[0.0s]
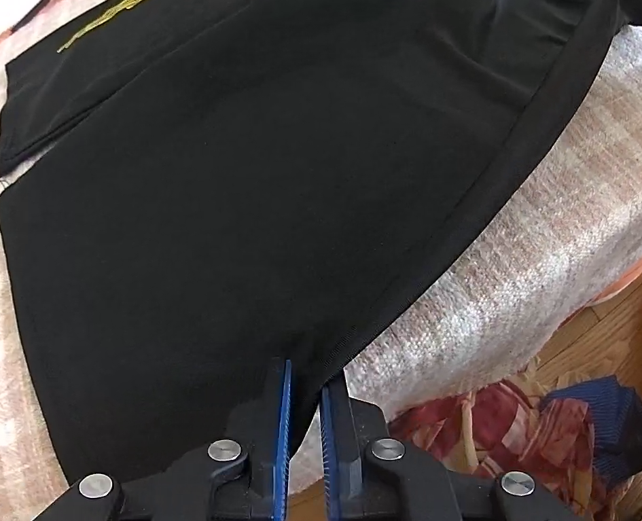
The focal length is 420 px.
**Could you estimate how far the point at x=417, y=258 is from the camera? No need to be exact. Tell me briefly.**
I'd estimate 130 millimeters.

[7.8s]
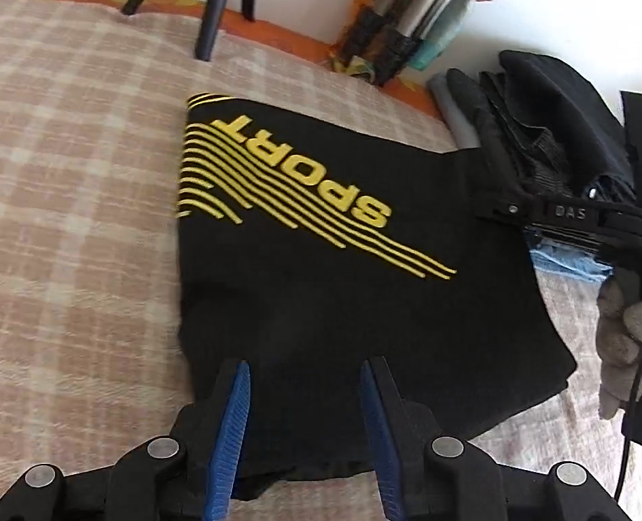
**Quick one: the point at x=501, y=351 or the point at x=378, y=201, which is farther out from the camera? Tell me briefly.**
The point at x=378, y=201 is further.

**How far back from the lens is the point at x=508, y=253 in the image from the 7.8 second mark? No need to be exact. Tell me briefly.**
Depth: 290 millimeters.

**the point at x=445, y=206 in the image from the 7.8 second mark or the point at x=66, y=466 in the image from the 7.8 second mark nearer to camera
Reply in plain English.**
Should be the point at x=66, y=466 in the image from the 7.8 second mark.

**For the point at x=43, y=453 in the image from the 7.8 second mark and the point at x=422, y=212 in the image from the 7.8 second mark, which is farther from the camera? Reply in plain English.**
the point at x=422, y=212 in the image from the 7.8 second mark

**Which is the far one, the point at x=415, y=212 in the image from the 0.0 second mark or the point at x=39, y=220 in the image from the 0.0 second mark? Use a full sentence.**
The farther one is the point at x=39, y=220 in the image from the 0.0 second mark.

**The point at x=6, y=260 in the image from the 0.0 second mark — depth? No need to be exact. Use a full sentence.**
The camera is 167 millimeters from the point at x=6, y=260 in the image from the 0.0 second mark.

